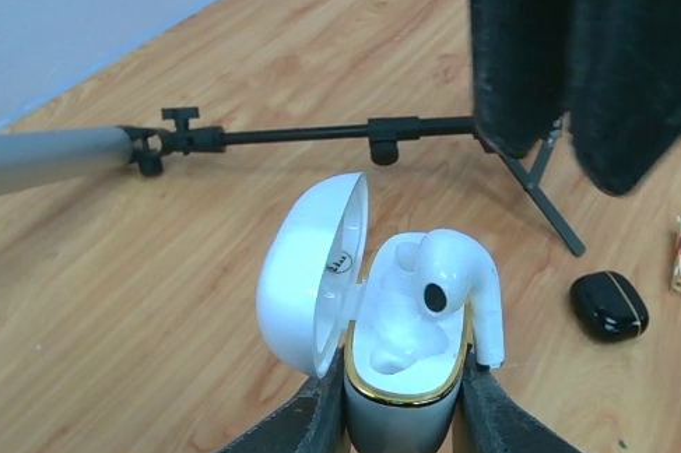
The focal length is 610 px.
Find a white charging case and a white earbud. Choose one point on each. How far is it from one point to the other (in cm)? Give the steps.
White charging case: at (315, 304), depth ≈ 10.1 cm
White earbud: at (455, 269), depth ≈ 11.6 cm
Offset in the image plane ≈ 2.5 cm
Depth offset = 11.6 - 10.1 = 1.5 cm
Total distance = √(offset in the image plane² + depth offset²) = √(2.5² + 1.5²) = 2.9 cm
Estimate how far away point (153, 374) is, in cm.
37.6
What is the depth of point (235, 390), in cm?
37.2
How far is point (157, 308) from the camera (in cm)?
40.7
